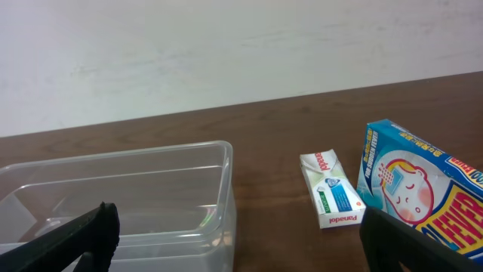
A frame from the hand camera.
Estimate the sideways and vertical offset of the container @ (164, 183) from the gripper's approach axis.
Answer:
98 millimeters to the left, 119 millimeters down
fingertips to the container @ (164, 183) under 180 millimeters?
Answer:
nope
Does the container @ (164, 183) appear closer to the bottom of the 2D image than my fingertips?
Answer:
nope
